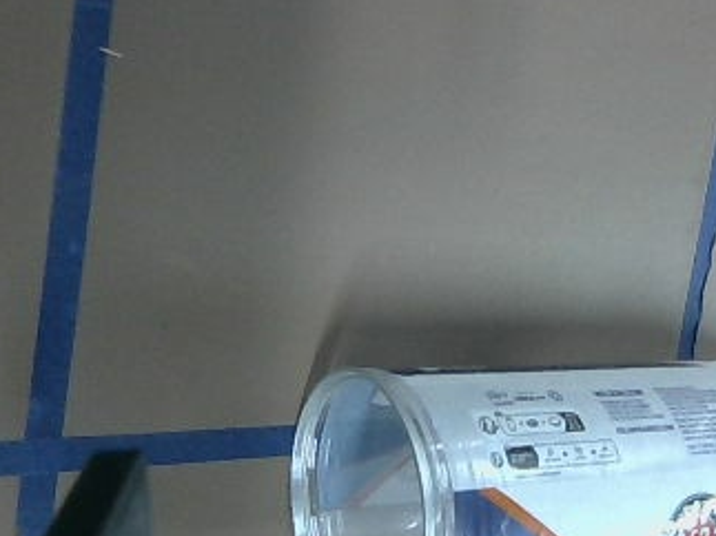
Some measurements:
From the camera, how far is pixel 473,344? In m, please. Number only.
0.350
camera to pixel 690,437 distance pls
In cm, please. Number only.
30.9
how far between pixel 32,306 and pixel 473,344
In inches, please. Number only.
5.7
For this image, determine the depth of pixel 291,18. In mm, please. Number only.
291
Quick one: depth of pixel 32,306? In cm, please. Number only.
27.4
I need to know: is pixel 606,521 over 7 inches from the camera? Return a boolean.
true
